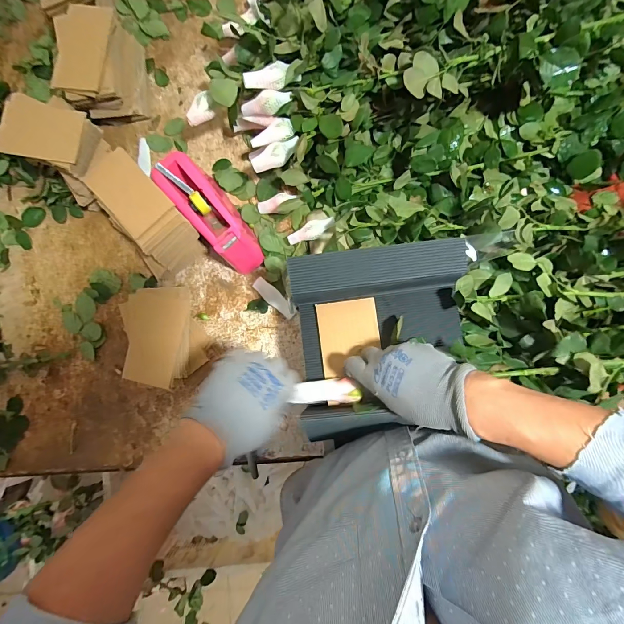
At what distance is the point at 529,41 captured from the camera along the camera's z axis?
436mm

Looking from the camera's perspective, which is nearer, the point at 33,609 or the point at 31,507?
the point at 33,609

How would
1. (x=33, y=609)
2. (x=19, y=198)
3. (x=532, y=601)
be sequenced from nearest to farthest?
1. (x=532, y=601)
2. (x=33, y=609)
3. (x=19, y=198)

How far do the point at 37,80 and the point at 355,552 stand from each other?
3.143ft

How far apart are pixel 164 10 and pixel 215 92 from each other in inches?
13.61

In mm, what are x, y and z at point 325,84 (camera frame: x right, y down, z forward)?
(20, -341, 497)

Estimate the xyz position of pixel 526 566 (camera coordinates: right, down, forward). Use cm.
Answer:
(12.0, 14.3, 18.7)

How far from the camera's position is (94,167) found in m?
0.518

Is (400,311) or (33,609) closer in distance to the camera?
(33,609)

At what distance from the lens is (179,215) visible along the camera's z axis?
0.527 meters

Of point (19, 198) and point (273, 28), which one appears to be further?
point (19, 198)

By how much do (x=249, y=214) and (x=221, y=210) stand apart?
0.074 m

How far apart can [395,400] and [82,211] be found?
2.172ft

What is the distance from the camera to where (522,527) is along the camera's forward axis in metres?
0.211

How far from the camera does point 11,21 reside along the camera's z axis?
68.1 centimetres

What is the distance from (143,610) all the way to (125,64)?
1.880 metres

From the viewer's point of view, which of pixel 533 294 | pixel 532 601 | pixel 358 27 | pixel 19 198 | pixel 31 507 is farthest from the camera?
pixel 31 507

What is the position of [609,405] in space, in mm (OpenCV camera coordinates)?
(349, 110, 391)

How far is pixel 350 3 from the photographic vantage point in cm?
51.2

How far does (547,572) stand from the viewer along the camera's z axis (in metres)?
0.181

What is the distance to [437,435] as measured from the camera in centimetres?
37.7

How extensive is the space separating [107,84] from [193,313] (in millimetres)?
397

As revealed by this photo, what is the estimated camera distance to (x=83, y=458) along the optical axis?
60.4cm
